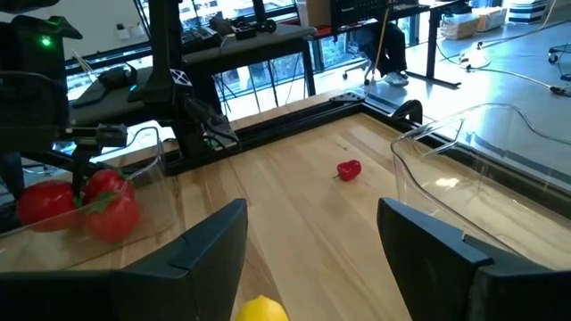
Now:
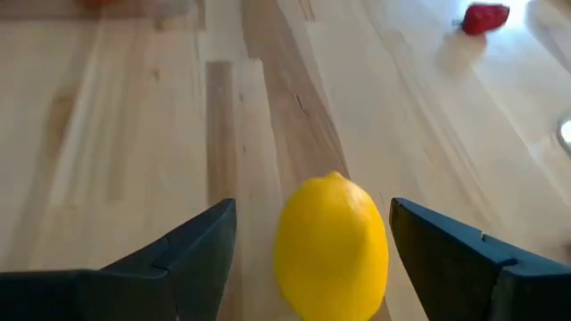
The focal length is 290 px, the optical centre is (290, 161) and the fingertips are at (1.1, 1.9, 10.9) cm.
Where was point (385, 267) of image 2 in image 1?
out of view
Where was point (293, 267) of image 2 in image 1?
out of view
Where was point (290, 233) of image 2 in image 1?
out of view
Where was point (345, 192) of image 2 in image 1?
[263, 308]
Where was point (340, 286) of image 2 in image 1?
out of view
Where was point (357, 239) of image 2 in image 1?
out of view
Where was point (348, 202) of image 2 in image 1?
[262, 315]
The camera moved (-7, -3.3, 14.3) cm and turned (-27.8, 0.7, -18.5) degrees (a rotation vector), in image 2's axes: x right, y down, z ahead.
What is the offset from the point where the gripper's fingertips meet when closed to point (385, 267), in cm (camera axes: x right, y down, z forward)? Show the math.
Match in image 1: out of view, so can't triangulate
Depth by eye ≈ 12.5 cm
Right of the camera = (x - centre x) · depth / focal length = (385 - 290) · 12.5 / 290 = 4.1 cm
Down from the camera = (y - centre y) · depth / focal length = (267 - 161) · 12.5 / 290 = 4.6 cm
Offset = (right, down, depth) - fingertips = (4.1, 4.6, 12.5) - (1.1, 1.9, 10.9) = (3.0, 2.7, 1.6) cm
Between the fingers? no
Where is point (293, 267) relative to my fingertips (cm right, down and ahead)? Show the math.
Match in image 1: out of view, so can't triangulate
Depth by eye ≈ 11.8 cm
Right of the camera = (x - centre x) · depth / focal length = (293 - 290) · 11.8 / 290 = 0.1 cm
Down from the camera = (y - centre y) · depth / focal length = (267 - 161) · 11.8 / 290 = 4.3 cm
Offset = (right, down, depth) - fingertips = (0.1, 4.3, 11.8) - (1.1, 1.9, 10.9) = (-1.0, 2.4, 0.9) cm
Between the fingers? no
